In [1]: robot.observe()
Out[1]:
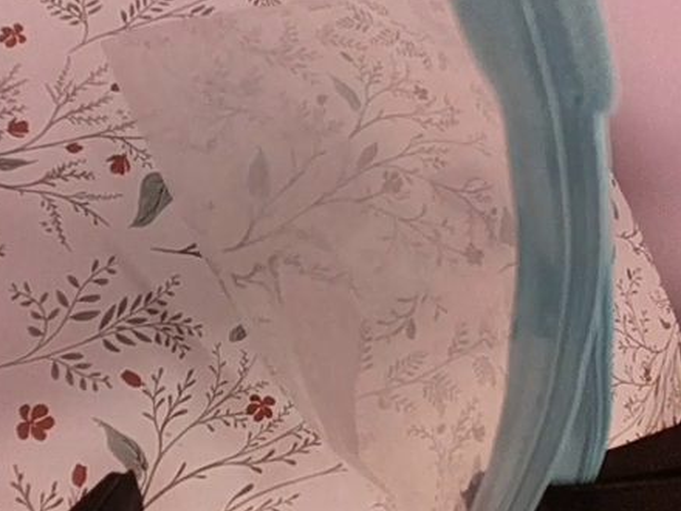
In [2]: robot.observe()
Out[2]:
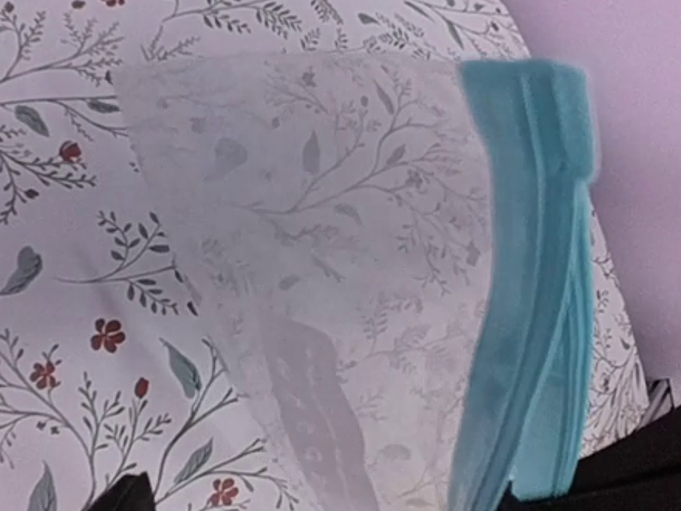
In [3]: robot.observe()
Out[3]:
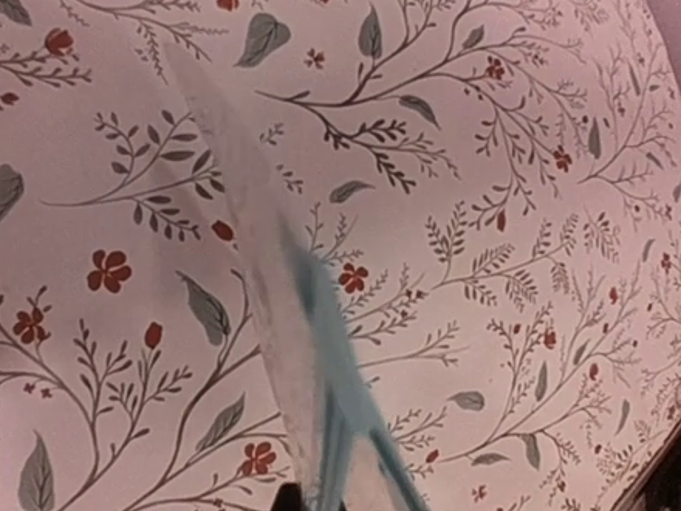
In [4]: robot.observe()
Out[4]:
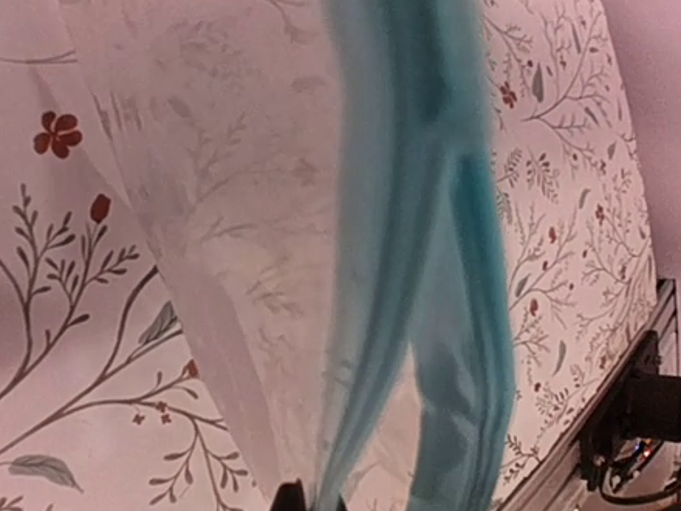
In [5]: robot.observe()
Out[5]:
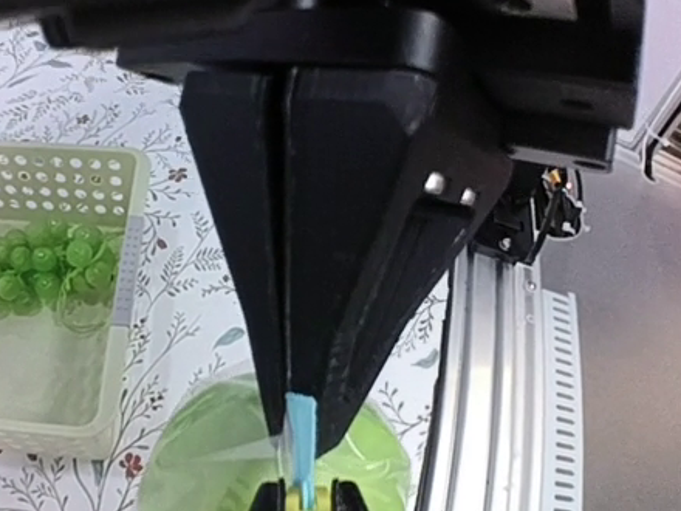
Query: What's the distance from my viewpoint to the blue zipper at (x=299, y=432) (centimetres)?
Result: around 9.2 cm
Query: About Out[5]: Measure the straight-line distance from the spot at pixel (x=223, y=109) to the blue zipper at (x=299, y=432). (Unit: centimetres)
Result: around 5.8 cm
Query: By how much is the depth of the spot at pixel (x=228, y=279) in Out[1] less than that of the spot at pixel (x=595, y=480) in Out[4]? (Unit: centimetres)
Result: 14.6 cm
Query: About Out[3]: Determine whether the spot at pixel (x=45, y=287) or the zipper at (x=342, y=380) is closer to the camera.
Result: the spot at pixel (x=45, y=287)
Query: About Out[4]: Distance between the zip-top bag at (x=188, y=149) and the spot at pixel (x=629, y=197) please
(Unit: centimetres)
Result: around 45.2 cm
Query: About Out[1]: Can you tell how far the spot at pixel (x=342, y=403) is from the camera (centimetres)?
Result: around 26.5 cm
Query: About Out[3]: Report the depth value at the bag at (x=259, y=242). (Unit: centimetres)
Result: around 21.6 cm
